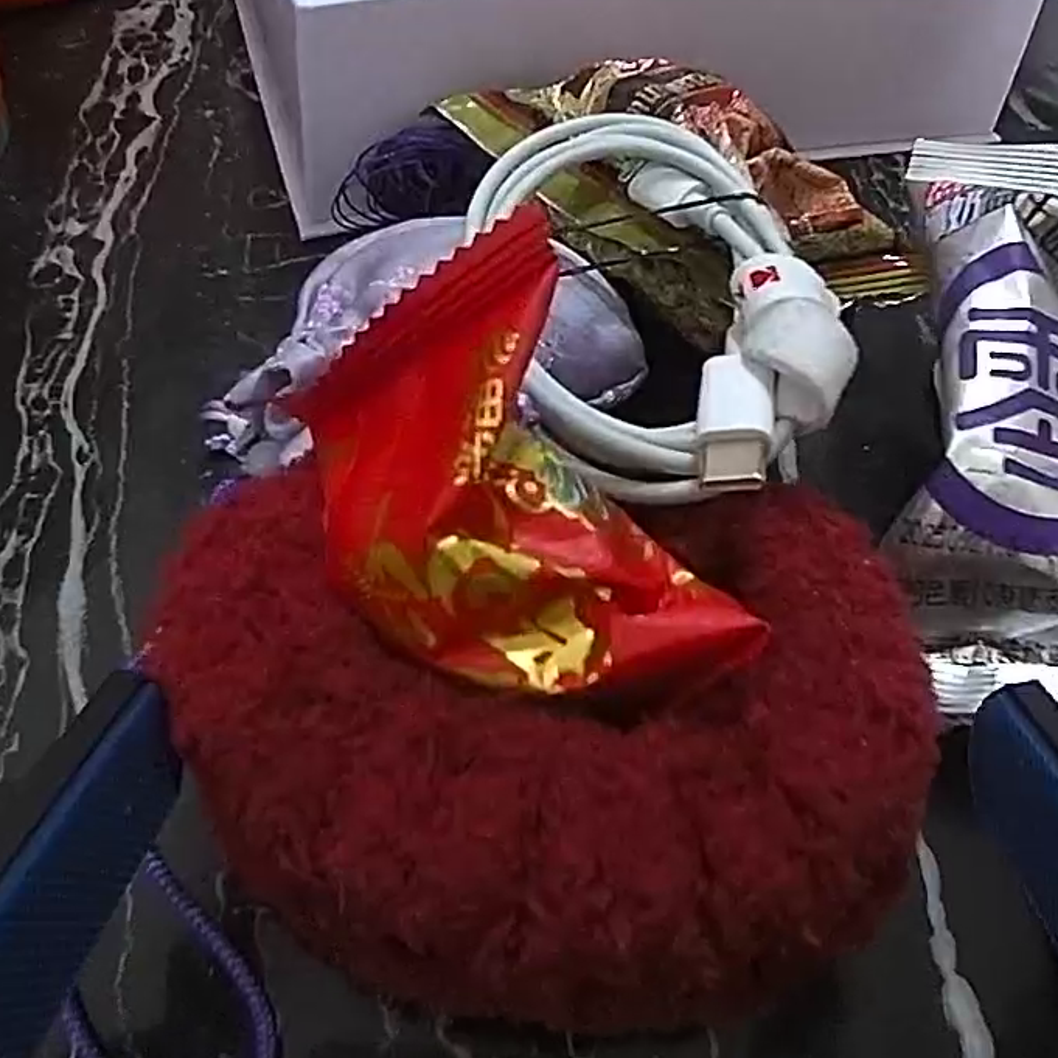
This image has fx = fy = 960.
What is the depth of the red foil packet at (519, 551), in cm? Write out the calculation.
Actual size ≈ 4.9 cm
Endpoints: (386, 304), (597, 695)
Size in pixels = sqrt((597 - 386)^2 + (695 - 304)^2) = 444 px
Depth = focal length * actual size / size in pixels = 960 * 4.9 / 444 = 10.6 cm
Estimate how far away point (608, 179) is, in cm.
17.9
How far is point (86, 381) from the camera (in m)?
0.180
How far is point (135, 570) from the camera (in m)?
0.153
